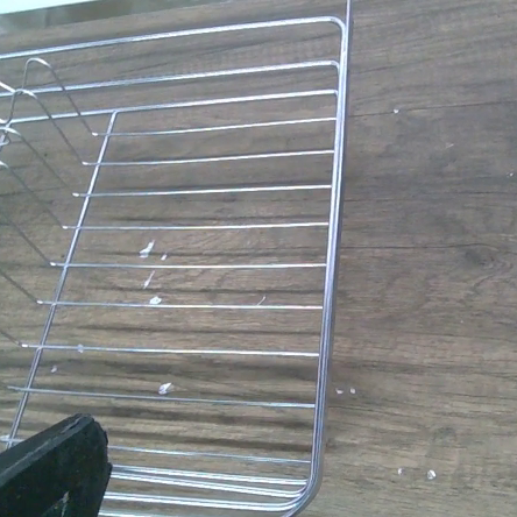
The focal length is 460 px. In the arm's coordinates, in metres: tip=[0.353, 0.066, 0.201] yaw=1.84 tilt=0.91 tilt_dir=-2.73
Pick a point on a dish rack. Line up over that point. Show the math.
Dish rack: at (141, 186)
Where the gripper would land: (373, 481)
Error right in the picture: about -0.182 m
Error up in the picture: about 0.225 m
Picture right, in the arm's axes = (cos(yaw), sin(yaw)) = (cos(1.84), sin(1.84)) = (-0.266, 0.964)
Picture up, in the arm's axes = (-sin(yaw), cos(yaw)) = (-0.964, -0.266)
Move = error right * picture right + error up * picture up = -0.182 * (-0.266, 0.964) + 0.225 * (-0.964, -0.266) = (-0.168, -0.235) m
New position = tip + move = (0.353, 0.066) + (-0.168, -0.235) = (0.185, -0.169) m
Length of the move = sqrt((-0.168)^2 + (-0.235)^2) = 0.289 m
Already lined up (within 0.02 m)? 0.289 >= 0.02, so no
